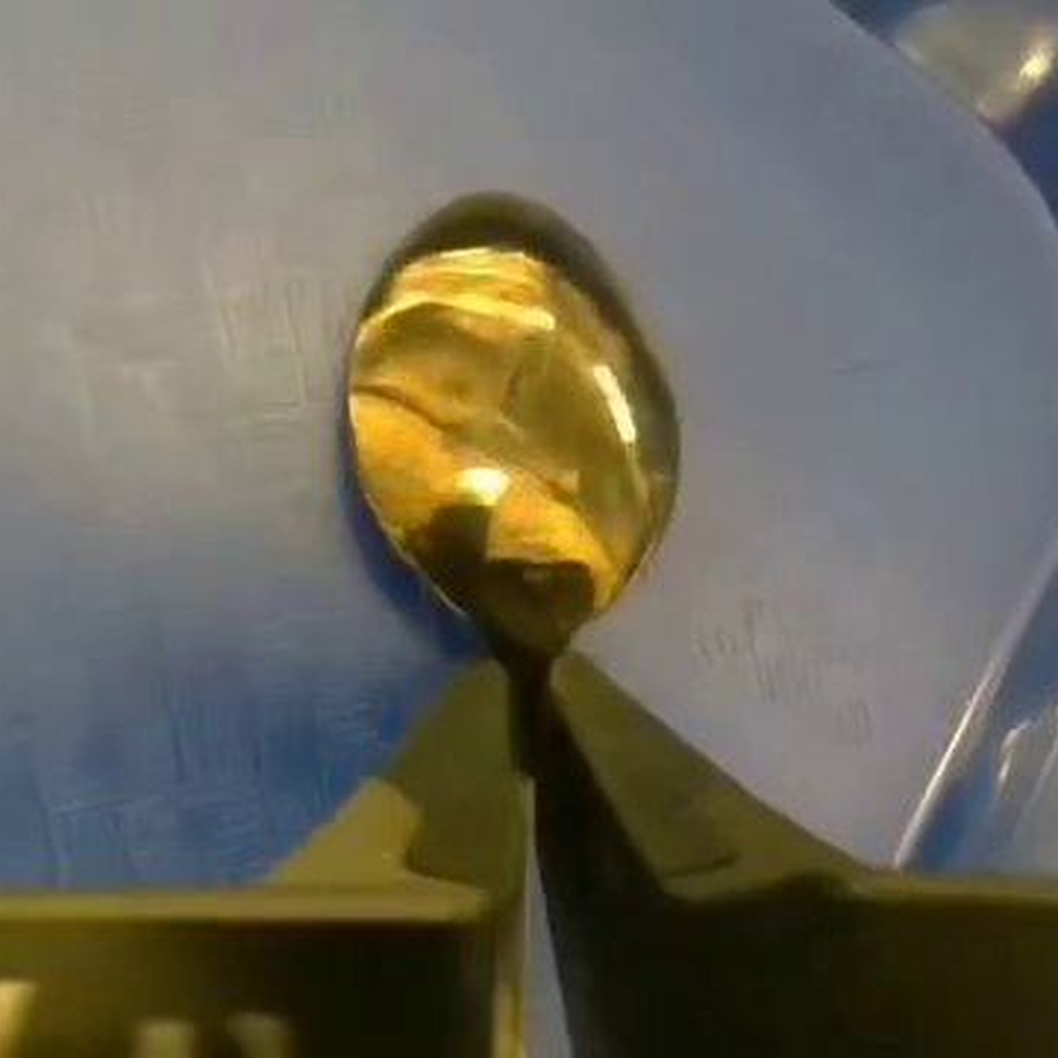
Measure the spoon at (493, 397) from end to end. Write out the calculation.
Real span ≈ 4.7 cm
Edges: (383, 268), (637, 566)
Span in pixels = √((637 - 383)² + (566 - 268)²) = 392 px
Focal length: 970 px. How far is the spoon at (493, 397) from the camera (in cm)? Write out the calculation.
Distance = focal length · real span / span in pixels = 970 · 4.7 / 392 = 11.6 cm
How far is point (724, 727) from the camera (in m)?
0.119
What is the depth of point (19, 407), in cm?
10.6
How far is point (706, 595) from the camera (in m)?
0.120
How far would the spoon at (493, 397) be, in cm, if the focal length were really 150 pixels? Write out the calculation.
Distance = focal length · real span / span in pixels = 150 · 4.7 / 392 = 1.8 cm
